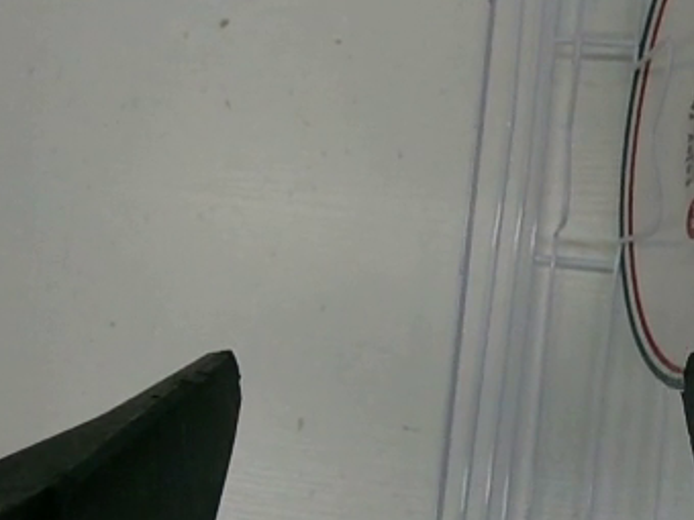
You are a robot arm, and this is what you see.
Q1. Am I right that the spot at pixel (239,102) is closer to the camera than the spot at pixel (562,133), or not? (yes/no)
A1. no

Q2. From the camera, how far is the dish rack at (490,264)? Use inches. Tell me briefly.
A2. 16.3 inches or so.

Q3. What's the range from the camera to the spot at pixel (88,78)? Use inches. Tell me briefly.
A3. 19.7 inches, roughly.

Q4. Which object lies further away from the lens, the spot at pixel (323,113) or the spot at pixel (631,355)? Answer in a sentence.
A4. The farther one is the spot at pixel (323,113).

